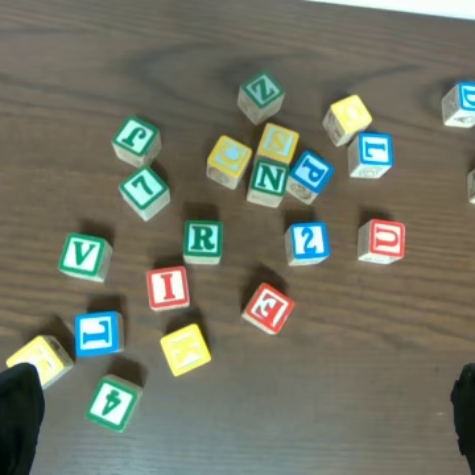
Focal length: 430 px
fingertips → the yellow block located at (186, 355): 235 millimeters.
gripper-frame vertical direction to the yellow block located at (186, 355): Down.
